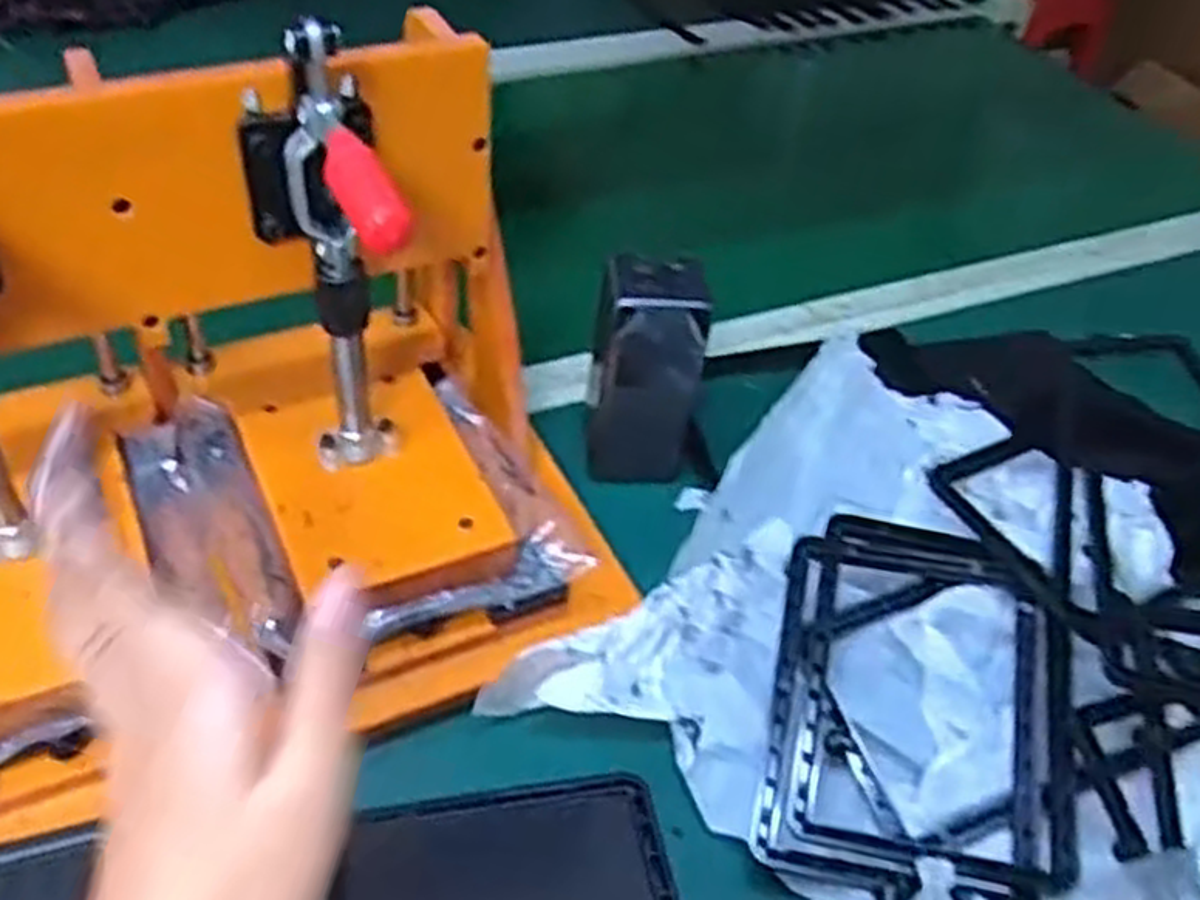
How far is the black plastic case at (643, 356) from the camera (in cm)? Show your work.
Edges: (656, 257), (648, 484)
Real size ~ 12.8 cm
Size in pixels = sqrt((656 - 648)**2 + (484 - 257)**2) = 227 px
Focal length ~ 1110 px
Depth = focal length * real size / size in pixels = 1110 * 12.8 / 227 = 62.6 cm
